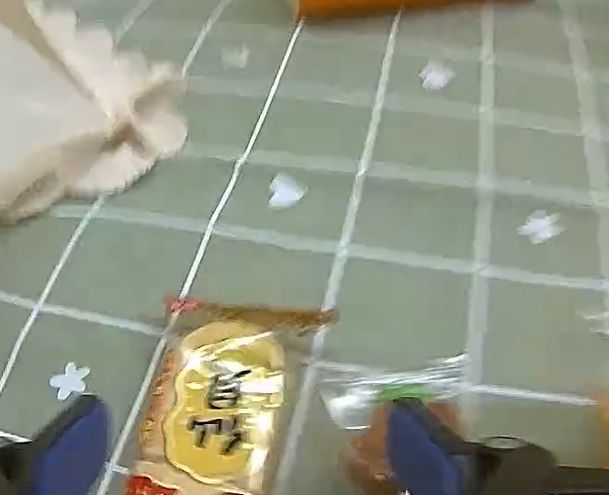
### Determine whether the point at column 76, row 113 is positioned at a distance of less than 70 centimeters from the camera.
Yes

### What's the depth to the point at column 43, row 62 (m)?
The depth is 0.266 meters.

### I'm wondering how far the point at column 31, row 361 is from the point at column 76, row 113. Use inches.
Roughly 4.5 inches.

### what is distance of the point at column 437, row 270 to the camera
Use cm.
Estimated at 23.8 centimeters.

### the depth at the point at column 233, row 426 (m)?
Depth: 0.177 meters.

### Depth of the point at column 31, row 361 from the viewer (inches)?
Maybe 8.5 inches.

